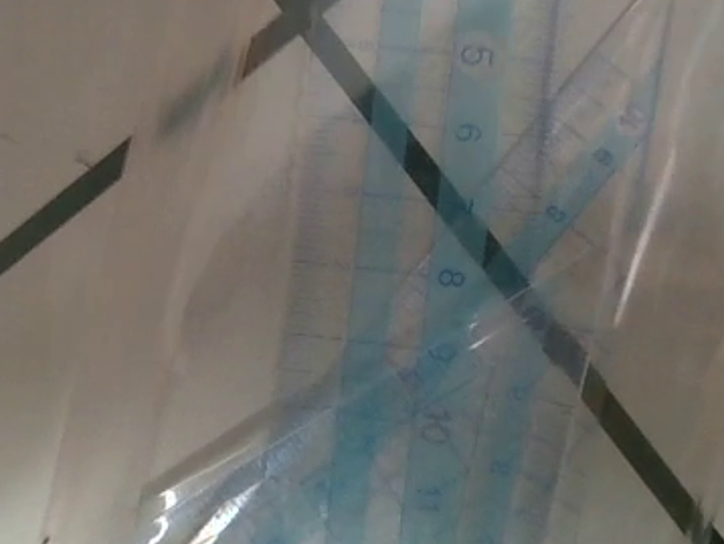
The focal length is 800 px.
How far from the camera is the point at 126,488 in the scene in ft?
0.379

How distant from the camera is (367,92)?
0.109 meters

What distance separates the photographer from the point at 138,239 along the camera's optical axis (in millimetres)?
113

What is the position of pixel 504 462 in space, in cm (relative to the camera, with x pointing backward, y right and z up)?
(-11.2, 2.0, -2.6)

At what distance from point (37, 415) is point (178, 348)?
0.024 metres

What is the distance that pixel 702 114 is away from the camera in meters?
0.107

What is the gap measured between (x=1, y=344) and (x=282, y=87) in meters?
0.055

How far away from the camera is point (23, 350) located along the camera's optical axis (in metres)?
0.115

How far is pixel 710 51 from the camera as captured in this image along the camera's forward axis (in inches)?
4.18

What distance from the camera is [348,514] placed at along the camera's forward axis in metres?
0.114

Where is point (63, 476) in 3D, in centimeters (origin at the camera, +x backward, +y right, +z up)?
(-11.6, -4.3, -3.0)

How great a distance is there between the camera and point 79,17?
0.111 m

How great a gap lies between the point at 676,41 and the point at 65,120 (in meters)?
0.085

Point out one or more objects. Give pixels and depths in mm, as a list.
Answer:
- sleeve (472,354): 111 mm

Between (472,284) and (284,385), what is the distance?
3.0 centimetres
